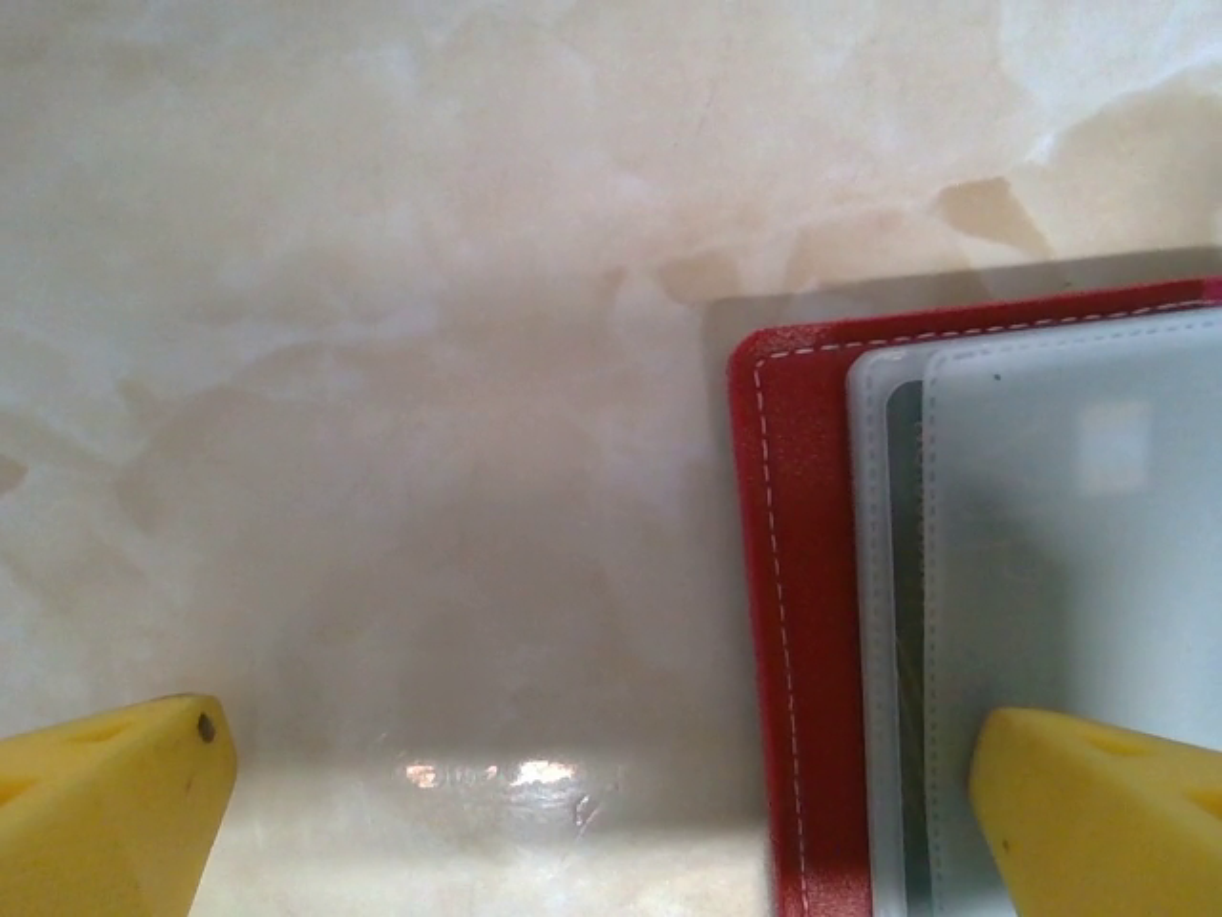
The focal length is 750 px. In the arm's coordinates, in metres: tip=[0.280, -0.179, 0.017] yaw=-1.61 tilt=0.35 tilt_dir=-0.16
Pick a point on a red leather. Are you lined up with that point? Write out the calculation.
Red leather: at (787, 371)
Where the gripper would land: (602, 713)
Offset right in the image ~ 0.022 m
Offset up in the image ~ 0.046 m
Image right, in the arm's axes = (cos(yaw), sin(yaw)) = (cos(-1.61), sin(-1.61)) = (-0.039, -0.999)
Image up, in the arm's axes = (-sin(yaw), cos(yaw)) = (0.999, -0.039)
Move = offset right * image right + offset up * image up = 0.022 * (-0.039, -0.999) + 0.046 * (0.999, -0.039) = (0.045, -0.024) m
Target = tip + move = (0.280, -0.179) + (0.045, -0.024) = (0.325, -0.203) m
Distance to move = sqrt(0.045**2 + (-0.024)**2) = 0.051 m
Lined up (within 0.02 m)? 0.051 >= 0.02, so no
